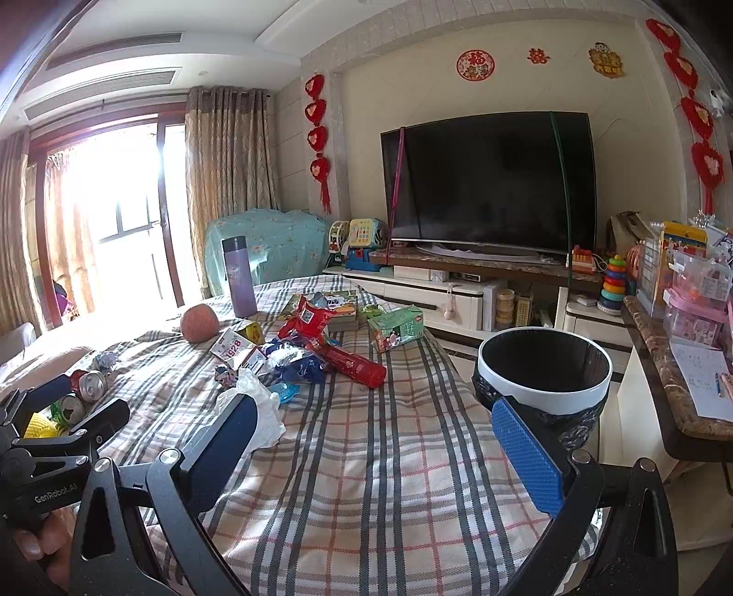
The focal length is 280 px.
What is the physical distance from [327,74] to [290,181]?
3.584 ft

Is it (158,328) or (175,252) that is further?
(175,252)

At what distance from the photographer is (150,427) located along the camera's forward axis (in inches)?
10.03

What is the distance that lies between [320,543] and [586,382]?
0.401 m

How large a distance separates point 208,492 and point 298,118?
2.723m

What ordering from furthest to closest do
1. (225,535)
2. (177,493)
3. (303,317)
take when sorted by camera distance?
(303,317) → (225,535) → (177,493)

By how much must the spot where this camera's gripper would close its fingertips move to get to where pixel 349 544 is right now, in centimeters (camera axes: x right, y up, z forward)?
(-1.7, -12.7, 2.1)

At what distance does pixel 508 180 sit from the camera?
1.095 meters

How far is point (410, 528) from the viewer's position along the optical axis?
158 millimetres

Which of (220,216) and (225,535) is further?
(220,216)

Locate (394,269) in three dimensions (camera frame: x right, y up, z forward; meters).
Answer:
(0.127, 0.244, 1.531)

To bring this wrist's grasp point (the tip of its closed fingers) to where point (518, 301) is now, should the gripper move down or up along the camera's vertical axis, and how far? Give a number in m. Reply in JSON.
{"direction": "up", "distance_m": 0.095}

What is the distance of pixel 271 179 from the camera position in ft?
7.935

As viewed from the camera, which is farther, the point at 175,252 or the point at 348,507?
the point at 175,252

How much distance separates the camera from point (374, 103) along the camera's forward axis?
1.551 m

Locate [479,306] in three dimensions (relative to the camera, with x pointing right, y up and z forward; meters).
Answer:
(0.491, 0.034, 1.219)

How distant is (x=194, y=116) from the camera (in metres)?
1.599

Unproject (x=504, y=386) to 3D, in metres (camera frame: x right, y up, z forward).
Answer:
(0.145, -0.079, 0.277)

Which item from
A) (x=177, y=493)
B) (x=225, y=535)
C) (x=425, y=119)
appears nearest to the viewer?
(x=177, y=493)

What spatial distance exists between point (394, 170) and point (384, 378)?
1442 millimetres

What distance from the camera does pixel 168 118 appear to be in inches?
59.98

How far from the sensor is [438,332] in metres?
1.401

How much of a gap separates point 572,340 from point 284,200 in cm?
270.5

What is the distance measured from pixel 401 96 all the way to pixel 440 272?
1.205m

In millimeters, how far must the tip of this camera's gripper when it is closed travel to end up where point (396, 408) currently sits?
181

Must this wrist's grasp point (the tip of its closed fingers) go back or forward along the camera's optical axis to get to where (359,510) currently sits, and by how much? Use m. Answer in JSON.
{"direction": "forward", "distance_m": 0.050}

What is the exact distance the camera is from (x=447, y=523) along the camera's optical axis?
156mm
